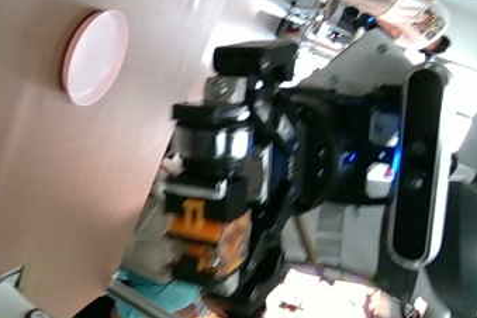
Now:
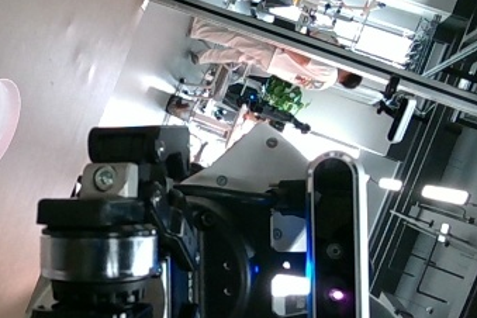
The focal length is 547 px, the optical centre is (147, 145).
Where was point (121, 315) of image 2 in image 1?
moved
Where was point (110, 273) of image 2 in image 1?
moved
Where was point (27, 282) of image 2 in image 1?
[135, 201]
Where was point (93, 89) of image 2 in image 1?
[199, 17]
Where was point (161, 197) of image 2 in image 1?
moved
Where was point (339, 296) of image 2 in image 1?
moved
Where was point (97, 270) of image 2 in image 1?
moved
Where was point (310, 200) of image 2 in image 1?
moved
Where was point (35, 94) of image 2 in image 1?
[142, 24]
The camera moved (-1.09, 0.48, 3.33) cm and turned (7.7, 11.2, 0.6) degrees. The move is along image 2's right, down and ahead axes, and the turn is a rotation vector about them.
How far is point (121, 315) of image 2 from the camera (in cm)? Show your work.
Same point in image 1: it moved, so can't triangulate
Depth ≈ 16.7 cm
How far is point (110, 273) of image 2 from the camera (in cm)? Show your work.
Same point in image 1: it moved, so can't triangulate
Depth ≈ 17.0 cm
